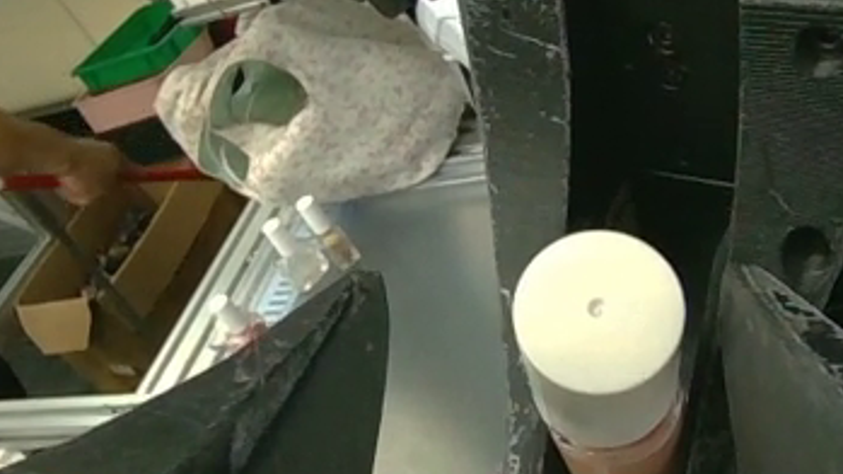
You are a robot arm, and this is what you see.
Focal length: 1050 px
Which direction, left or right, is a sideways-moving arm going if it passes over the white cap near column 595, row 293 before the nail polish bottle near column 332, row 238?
Left

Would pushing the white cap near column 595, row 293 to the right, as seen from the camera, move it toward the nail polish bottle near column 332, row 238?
No

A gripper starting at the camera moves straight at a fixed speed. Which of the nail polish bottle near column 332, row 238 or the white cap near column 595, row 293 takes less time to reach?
The white cap

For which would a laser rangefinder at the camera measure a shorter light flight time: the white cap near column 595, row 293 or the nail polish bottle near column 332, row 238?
The white cap

